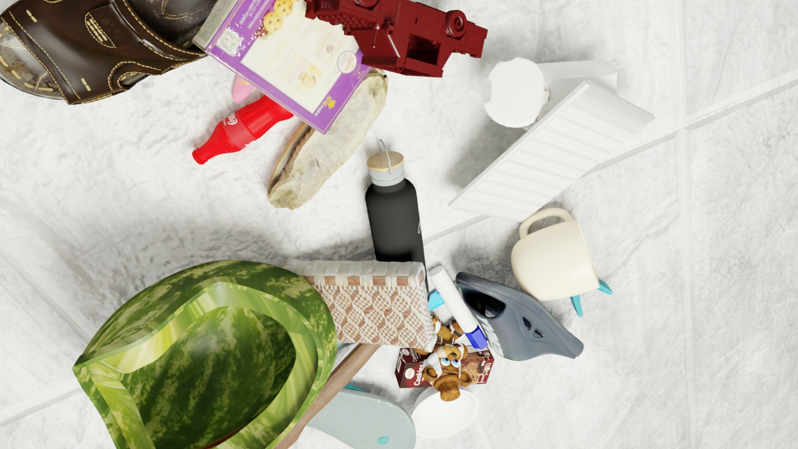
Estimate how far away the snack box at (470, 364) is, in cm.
86.5
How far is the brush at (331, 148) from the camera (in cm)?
62.3
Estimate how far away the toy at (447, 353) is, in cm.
80.3
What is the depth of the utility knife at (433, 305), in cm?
80.1
